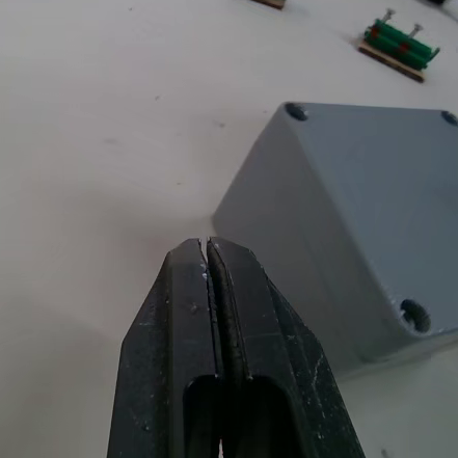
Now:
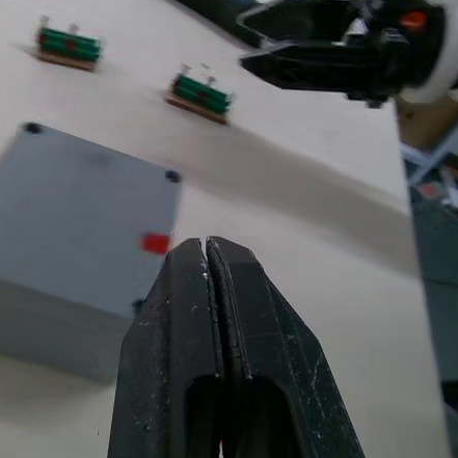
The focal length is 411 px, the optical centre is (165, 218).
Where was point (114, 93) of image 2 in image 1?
[307, 36]
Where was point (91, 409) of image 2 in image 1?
[357, 379]
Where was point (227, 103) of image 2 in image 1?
[430, 58]
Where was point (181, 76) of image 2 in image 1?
[382, 22]
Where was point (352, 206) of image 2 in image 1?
out of view
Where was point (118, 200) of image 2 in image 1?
[429, 141]
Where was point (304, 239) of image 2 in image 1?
out of view
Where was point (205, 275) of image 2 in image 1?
on the gripper
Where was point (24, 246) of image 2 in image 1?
[362, 177]
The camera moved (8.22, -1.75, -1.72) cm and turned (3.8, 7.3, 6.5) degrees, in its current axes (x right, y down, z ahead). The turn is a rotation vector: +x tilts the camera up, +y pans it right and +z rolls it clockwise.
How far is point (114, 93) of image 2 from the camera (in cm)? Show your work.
In image 1: (307, 36)
Lens distortion: small
With the camera's turn undone = (307, 36) rotated by (-3.8, -7.3, -6.5) degrees = (229, 62)
Shift in x = 229 − 114 = 115 px
Pixels from centre = 229 − 165 = 64 px
Depth = (focal length × move right − pixels from centre × move ahead) / shift = (411 × 8.22 − 64 × (-1.72)) / 115 = (3378.42 − (-110.08)) / 115 = 3488.5 / 115 = 30.3 cm
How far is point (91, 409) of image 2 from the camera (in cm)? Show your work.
In image 1: (357, 379)
Lens distortion: small
With the camera's turn undone = (357, 379) rotated by (-3.8, -7.3, -6.5) degrees = (318, 382)
Shift in x = 318 − 91 = 227 px
Pixels from centre = 318 − 165 = 153 px
Depth = (focal length × move right − pixels from centre × move ahead) / shift = (411 × 8.22 − 153 × (-1.72)) / 227 = (3378.42 − (-263.16)) / 227 = 3641.58 / 227 = 16.0 cm
